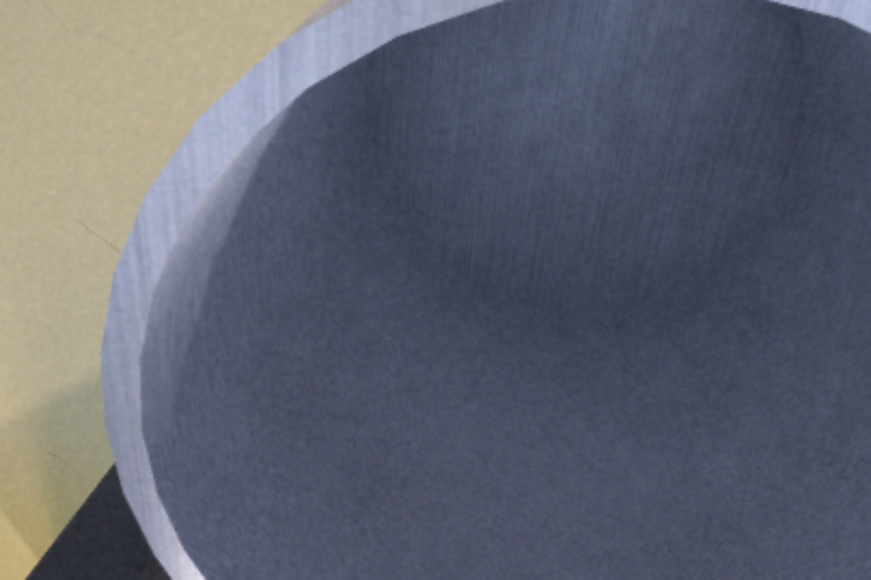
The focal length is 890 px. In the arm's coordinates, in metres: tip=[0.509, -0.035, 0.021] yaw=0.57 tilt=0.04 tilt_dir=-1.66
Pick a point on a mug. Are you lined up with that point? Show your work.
Mug: at (606, 369)
Where the gripper would land: (581, 244)
Offset right in the picture ≈ 0.005 m
Offset up in the picture ≈ -0.014 m
Picture right, in the arm's axes = (cos(yaw), sin(yaw)) = (cos(0.57), sin(0.57)) = (0.842, 0.540)
Picture up, in the arm's axes = (-sin(yaw), cos(yaw)) = (-0.540, 0.842)
Move = offset right · picture right + offset up · picture up = 0.005 · (0.842, 0.540) + (-0.014) · (-0.540, 0.842) = (0.012, -0.009) m
Target = tip + move = (0.509, -0.035) + (0.012, -0.009) = (0.521, -0.044) m
Distance to move = √(0.012² + (-0.009)²) = 0.015 m
Lined up (within 0.02 m)? 0.015 < 0.02, so yes
